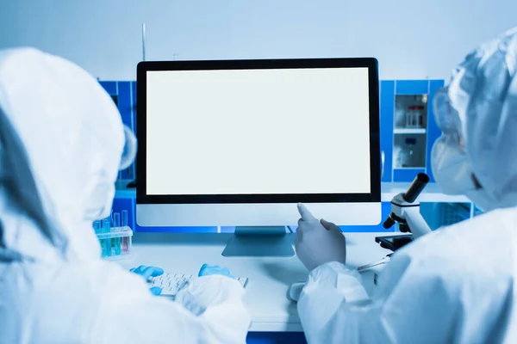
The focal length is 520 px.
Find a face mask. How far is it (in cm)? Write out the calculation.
Position in the image: (457, 174)
Edge pixels: (434, 143), (487, 210)
Apparent span = √((487 - 434)² + (210 - 143)²) = 85 px
Actual span ≈ 17.7 cm
Depth = focal length × actual span / apparent span = 520 × 17.7 / 85 = 108.3 cm
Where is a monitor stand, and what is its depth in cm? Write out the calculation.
Position in the image: (259, 242)
Edge pixels: (227, 244), (292, 242)
Apparent span = √((292 - 227)² + (244 - 242)²) = 65 px
Actual span ≈ 18.4 cm
Depth = focal length × actual span / apparent span = 520 × 18.4 / 65 = 147.2 cm
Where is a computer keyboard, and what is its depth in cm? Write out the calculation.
Position in the image: (178, 282)
Edge pixels: (149, 284), (247, 279)
Apparent span = √((247 - 149)² + (284 - 279)²) = 98 px
Actual span ≈ 21.5 cm
Depth = focal length × actual span / apparent span = 520 × 21.5 / 98 = 114.1 cm
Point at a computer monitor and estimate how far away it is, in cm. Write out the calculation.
Position in the image: (258, 145)
Edge pixels: (138, 150), (377, 142)
Apparent span = √((377 - 138)² + (150 - 142)²) = 239 px
Actual span ≈ 62.7 cm
Depth = focal length × actual span / apparent span = 520 × 62.7 / 239 = 136.4 cm
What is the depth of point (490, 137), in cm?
93.5
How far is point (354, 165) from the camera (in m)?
1.34
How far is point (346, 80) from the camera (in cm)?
134.5
